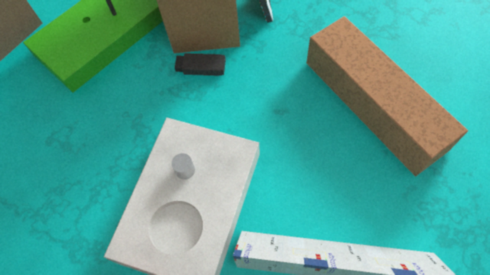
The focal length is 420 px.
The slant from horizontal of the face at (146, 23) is 90°.
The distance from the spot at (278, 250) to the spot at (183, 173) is 90 mm.
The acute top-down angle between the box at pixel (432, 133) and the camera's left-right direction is 55°.
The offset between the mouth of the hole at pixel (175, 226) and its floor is 7 mm.
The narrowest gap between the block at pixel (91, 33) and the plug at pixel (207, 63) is 47 mm.
